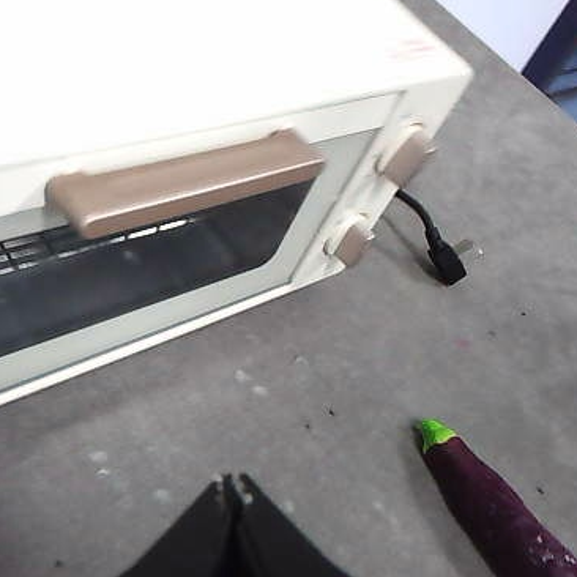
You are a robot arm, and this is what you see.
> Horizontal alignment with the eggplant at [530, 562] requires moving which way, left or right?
Right.
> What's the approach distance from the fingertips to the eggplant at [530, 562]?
Approximately 10.7 in.
